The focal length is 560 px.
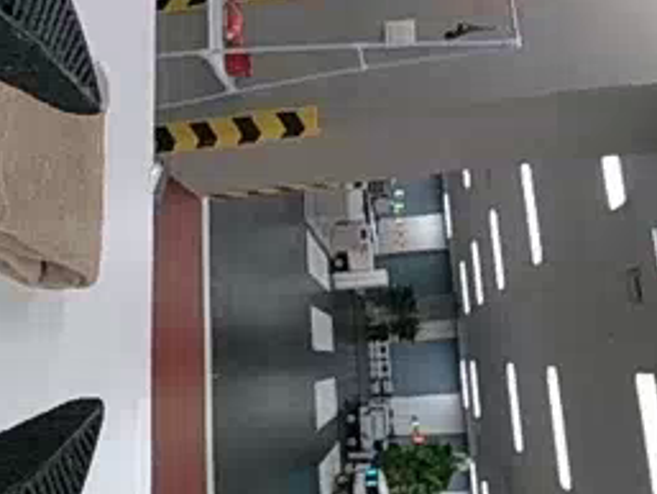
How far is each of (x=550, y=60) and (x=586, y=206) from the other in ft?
9.419

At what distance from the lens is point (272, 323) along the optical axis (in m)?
4.861

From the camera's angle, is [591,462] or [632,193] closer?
[632,193]

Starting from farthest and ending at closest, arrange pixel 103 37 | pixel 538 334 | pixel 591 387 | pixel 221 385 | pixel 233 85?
pixel 538 334
pixel 591 387
pixel 221 385
pixel 233 85
pixel 103 37

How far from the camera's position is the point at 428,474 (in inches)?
341.55

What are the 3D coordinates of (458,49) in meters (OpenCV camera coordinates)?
(0.523, -0.790, 2.236)

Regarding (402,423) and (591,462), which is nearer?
(591,462)

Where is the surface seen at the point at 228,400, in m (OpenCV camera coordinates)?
(-0.646, 0.994, 3.570)

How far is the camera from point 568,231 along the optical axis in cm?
523.0

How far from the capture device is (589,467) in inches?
200.12

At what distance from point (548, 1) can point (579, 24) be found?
155 mm

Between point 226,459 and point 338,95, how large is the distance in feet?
7.645

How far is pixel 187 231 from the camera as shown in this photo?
122.87 inches

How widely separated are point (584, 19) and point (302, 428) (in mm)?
4634

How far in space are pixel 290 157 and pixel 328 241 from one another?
19.840 ft

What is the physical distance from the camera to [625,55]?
2142 mm

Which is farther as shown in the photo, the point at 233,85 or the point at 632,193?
the point at 632,193

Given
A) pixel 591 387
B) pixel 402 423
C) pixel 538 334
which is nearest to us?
pixel 591 387

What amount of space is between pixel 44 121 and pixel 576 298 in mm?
5399

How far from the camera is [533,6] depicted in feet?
7.337

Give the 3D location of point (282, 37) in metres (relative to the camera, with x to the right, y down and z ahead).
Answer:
(-0.198, -0.900, 2.388)

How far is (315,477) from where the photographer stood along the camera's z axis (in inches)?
243.17

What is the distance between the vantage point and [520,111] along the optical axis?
2.280 metres
